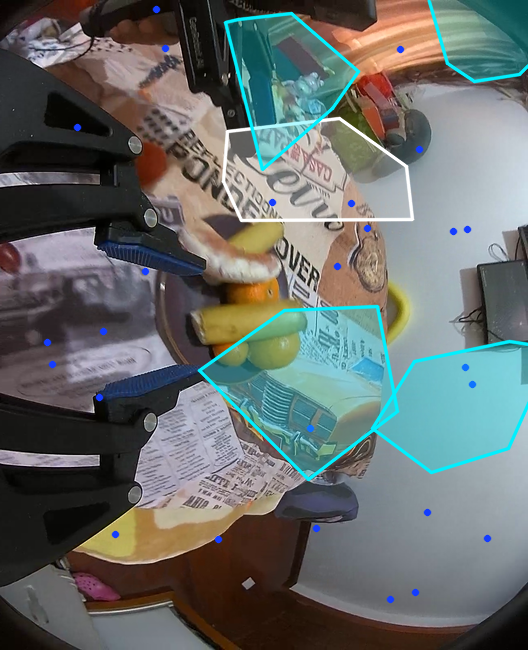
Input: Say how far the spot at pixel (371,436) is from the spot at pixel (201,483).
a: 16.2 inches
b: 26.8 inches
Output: a
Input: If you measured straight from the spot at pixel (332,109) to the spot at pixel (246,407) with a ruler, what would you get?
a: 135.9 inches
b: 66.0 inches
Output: b
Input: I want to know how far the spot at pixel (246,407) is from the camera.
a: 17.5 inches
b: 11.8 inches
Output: b
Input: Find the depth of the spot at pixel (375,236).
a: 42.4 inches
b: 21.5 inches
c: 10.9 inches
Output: b
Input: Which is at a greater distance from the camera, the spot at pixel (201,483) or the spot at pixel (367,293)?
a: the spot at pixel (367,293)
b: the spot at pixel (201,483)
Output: a
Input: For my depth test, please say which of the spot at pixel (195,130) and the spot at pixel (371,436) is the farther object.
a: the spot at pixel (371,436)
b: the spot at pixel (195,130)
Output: a
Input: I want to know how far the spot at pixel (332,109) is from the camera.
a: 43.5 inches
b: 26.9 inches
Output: a
